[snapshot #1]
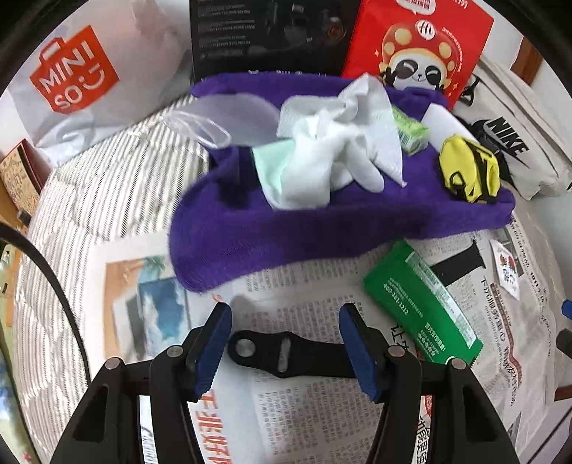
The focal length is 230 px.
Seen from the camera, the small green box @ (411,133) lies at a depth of 19.7cm.
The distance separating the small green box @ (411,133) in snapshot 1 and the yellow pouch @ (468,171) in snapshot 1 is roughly 7.3cm.
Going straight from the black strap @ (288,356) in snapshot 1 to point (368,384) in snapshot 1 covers 6.3cm.
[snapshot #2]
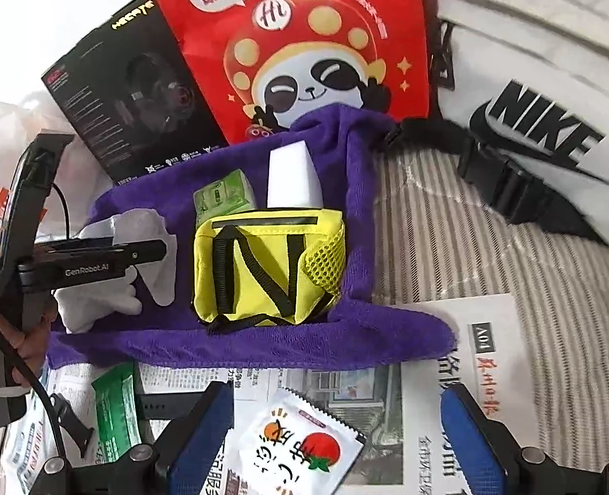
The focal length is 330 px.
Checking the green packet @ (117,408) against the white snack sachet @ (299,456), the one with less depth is the white snack sachet.
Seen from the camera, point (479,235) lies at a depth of 22.3cm.
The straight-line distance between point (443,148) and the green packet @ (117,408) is 37.7cm.
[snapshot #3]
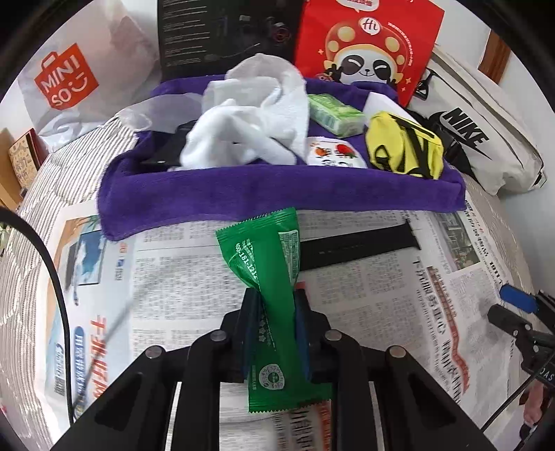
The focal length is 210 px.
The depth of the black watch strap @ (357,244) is 15.4cm.
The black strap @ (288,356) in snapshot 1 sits 11.5cm from the camera.
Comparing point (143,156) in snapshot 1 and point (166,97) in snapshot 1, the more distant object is point (166,97) in snapshot 1.
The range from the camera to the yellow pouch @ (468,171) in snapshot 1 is 16.0cm.
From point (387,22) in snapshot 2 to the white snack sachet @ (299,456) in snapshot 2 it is 33.2cm.
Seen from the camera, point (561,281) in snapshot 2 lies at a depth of 17.8cm.
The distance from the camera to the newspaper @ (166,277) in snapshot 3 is 12.7cm.
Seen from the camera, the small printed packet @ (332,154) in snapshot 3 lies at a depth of 19.1cm.
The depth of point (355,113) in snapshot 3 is 20.4cm.
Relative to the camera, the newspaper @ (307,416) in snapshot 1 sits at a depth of 9.7cm.
